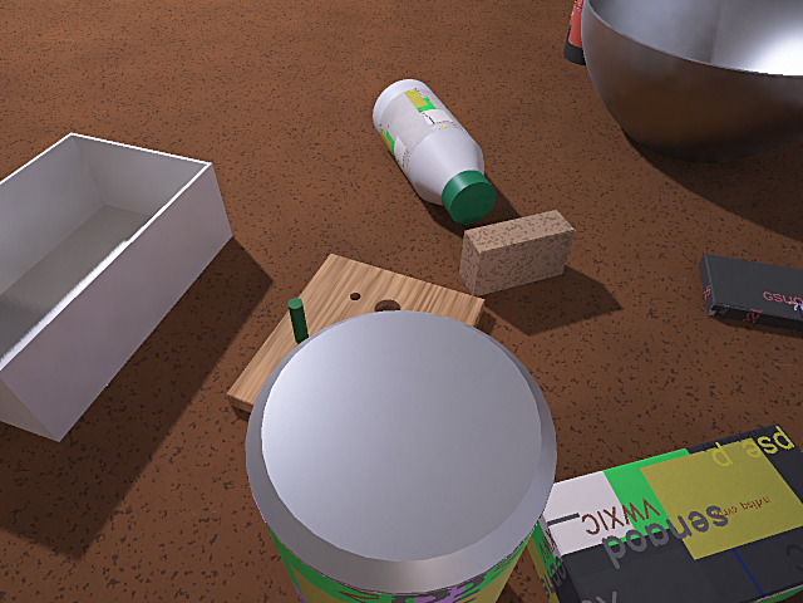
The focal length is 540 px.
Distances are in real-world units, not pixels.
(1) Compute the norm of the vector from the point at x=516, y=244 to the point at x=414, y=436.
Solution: roughly 192 mm
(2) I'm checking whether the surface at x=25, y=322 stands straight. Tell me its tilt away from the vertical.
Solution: roughly 90°
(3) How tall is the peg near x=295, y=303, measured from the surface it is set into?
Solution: roughly 27 mm
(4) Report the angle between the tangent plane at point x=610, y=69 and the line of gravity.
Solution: roughly 17°
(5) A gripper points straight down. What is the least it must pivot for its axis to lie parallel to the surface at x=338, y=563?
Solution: roughly 45°
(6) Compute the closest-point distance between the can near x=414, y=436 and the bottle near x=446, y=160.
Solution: roughly 166 mm
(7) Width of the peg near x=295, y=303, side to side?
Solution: roughly 7 mm
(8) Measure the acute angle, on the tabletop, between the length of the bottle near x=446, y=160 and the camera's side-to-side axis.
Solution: roughly 69°
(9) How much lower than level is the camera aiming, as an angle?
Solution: roughly 47°
